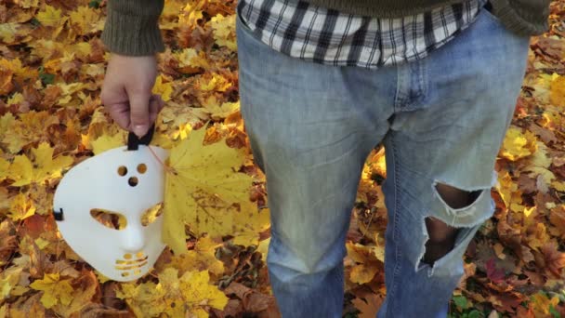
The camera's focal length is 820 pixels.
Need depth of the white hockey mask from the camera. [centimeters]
127
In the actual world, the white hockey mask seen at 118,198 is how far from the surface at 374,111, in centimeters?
44
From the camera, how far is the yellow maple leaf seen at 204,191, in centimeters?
133
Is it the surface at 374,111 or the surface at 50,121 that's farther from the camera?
surface at 50,121
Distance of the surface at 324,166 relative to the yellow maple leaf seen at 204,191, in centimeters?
30
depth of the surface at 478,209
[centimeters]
117
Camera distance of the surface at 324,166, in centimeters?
109
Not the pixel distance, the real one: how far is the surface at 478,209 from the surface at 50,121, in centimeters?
114
